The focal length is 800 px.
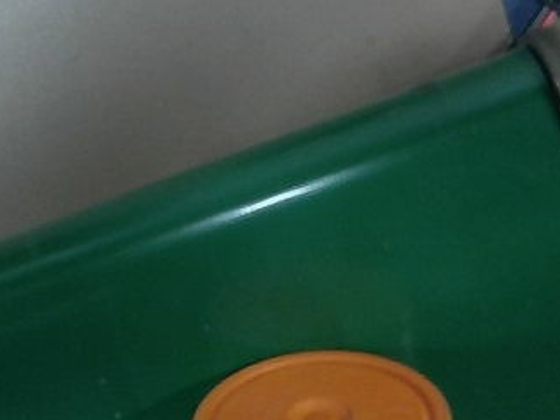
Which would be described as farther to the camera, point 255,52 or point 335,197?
point 255,52

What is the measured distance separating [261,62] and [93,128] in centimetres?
4.9

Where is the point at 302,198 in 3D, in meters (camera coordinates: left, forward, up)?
(-0.004, 0.152, 0.002)

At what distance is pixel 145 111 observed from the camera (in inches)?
8.60

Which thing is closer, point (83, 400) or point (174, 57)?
point (83, 400)

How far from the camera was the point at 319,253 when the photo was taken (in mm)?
156

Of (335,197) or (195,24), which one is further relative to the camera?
(195,24)

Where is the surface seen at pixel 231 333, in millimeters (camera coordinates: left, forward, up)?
(10, 161, -25)

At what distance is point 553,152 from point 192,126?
0.341ft

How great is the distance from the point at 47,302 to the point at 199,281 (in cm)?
3.1

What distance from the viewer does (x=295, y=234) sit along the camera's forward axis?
0.506ft

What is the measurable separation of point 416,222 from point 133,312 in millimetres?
59

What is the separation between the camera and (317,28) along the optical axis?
0.694 ft

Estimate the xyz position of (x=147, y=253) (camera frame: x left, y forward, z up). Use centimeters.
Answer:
(2.6, 15.5, -0.9)

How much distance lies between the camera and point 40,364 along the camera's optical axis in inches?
6.37

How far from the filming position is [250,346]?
16.2cm

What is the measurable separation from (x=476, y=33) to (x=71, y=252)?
12.0cm

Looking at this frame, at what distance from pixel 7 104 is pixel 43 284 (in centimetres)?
8.0

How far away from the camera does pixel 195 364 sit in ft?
0.536

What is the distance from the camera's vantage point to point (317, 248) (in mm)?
155

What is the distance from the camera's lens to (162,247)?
0.155m
